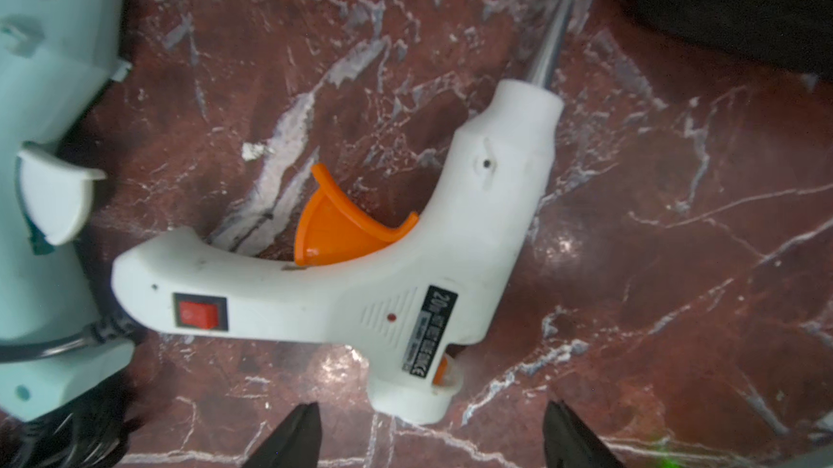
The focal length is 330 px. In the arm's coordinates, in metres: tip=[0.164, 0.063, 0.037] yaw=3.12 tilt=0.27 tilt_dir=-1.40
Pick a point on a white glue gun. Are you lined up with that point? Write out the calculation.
White glue gun: pixel (404, 301)
Spot straight below the gripper: (433, 398)
Offset right in the picture ≈ -0.009 m
Offset up in the picture ≈ 0.031 m
Picture right, in the arm's axes = (cos(yaw), sin(yaw)) = (cos(3.12), sin(3.12)) = (-1.000, 0.022)
Picture up, in the arm's axes = (-sin(yaw), cos(yaw)) = (-0.022, -1.000)
Move = offset right * picture right + offset up * picture up = -0.009 * (-1.000, 0.022) + 0.031 * (-0.022, -1.000) = (0.008, -0.031) m
Target = tip + move = (0.164, 0.063) + (0.008, -0.031) = (0.172, 0.032) m
Length of the move = sqrt(0.008^2 + (-0.031)^2) = 0.032 m
Lined up (within 0.02 m)? 0.032 >= 0.02, so no
